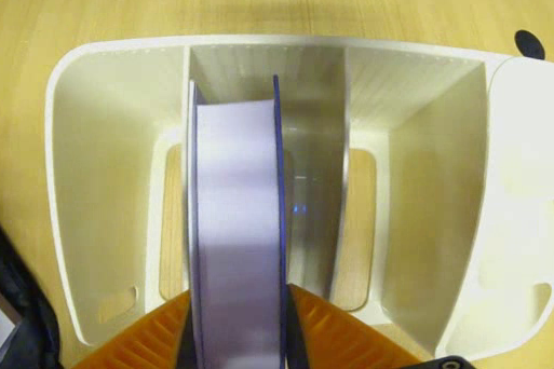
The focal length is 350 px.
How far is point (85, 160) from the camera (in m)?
0.22
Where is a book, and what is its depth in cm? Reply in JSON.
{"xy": [237, 260], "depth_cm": 14.0}
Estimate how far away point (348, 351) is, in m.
0.09
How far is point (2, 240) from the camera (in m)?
0.35
